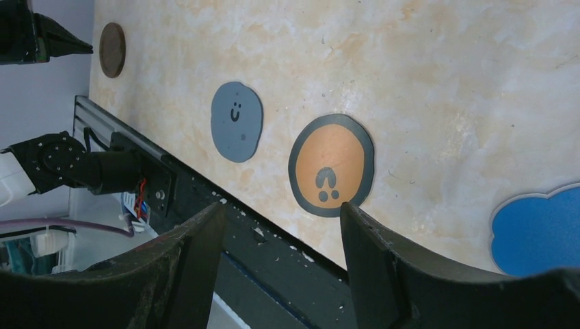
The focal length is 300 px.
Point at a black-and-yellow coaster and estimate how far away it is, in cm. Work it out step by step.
Location: (331, 164)
Edges: (331, 114), (331, 216)
Apparent span = 216 − 114 = 102 px
True span ≈ 8.8 cm
Distance from the camera = focal length × true span / apparent span = 300 × 8.8 / 102 = 25.9 cm
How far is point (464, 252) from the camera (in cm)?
19.7
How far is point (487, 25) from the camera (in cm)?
18.1
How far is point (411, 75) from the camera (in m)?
0.211
